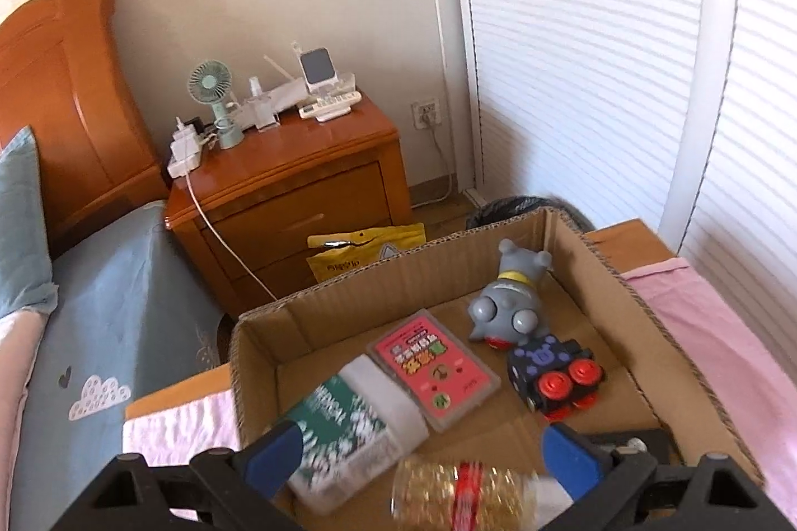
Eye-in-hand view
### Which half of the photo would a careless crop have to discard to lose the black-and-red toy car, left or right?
right

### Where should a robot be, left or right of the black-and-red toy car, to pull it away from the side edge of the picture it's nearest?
left

